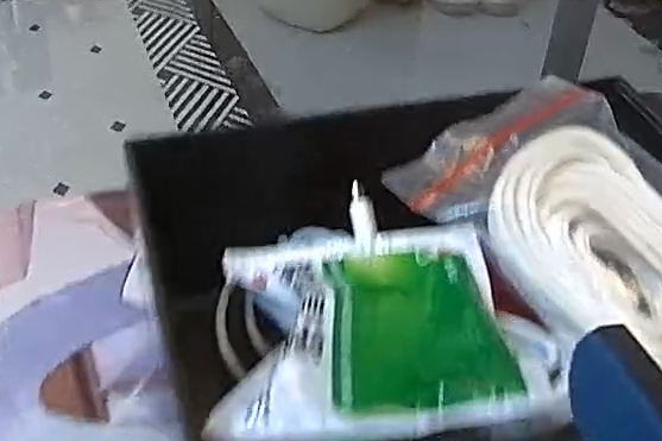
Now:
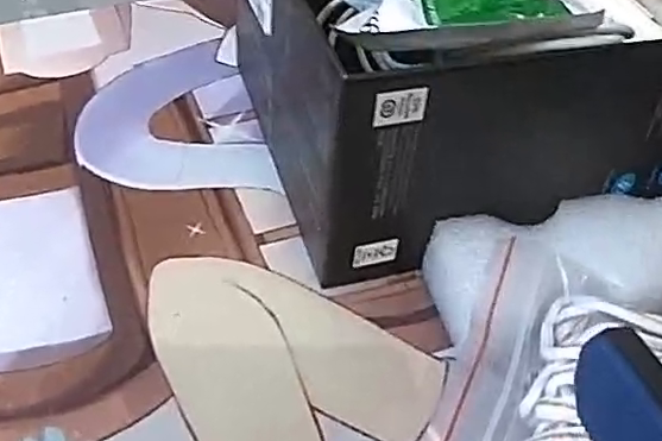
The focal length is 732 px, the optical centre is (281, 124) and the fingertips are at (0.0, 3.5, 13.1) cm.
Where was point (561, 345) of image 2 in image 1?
out of view
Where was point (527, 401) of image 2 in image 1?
out of view
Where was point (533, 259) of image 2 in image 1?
out of view
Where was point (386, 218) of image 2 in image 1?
out of view
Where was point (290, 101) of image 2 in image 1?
[186, 408]
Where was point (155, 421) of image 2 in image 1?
out of view
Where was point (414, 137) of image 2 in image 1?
out of view
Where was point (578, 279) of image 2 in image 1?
out of view
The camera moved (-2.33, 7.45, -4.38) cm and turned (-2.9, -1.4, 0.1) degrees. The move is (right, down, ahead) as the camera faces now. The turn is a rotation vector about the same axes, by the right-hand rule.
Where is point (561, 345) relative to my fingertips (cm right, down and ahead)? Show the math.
Same point in image 1: out of view, so can't triangulate
Estimated depth ≈ 15.8 cm
Right of the camera ≈ 6.6 cm
Down from the camera ≈ 5.2 cm
From the fingertips = (right, down, depth) − fingertips = (6.6, 5.2, 15.8) − (0.0, 3.5, 13.1) = (6.6, 1.7, 2.7) cm
Between the fingers? no
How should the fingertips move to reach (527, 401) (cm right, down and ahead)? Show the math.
Same point in image 1: out of view, so can't triangulate
Estimated depth ≈ 15.3 cm
Right of the camera ≈ 5.7 cm
Down from the camera ≈ 6.4 cm
From the fingertips = (right, down, depth) − fingertips = (5.7, 6.4, 15.3) − (0.0, 3.5, 13.1) = (5.7, 2.9, 2.2) cm
Between the fingers? no
